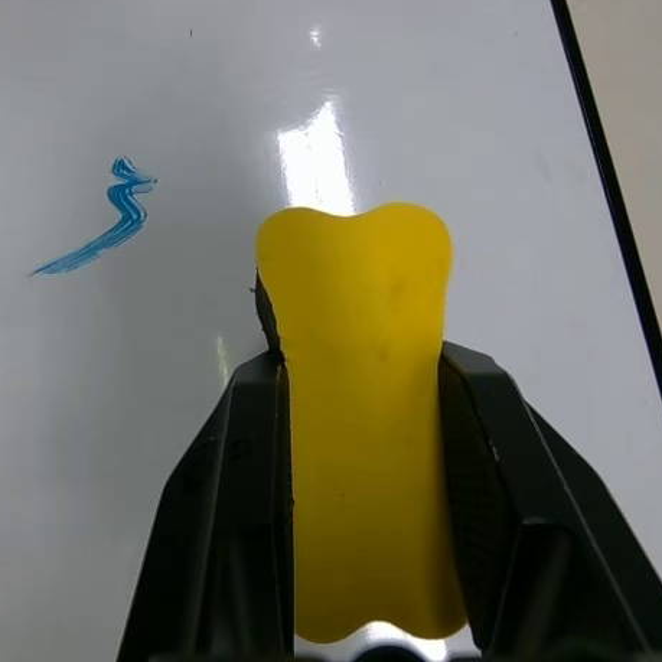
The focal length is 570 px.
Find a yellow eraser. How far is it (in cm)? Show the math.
Position in the image: (362, 404)
Opposite edges: (352, 217), (369, 620)
Size in the image = √((369 − 352)² + (620 − 217)²) = 403 px
True size ≈ 6.0 cm
Depth = focal length × true size / size in the image = 570 × 6.0 / 403 = 8.5 cm
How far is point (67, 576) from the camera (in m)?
0.135
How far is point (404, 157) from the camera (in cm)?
15.7
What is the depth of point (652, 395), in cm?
15.0
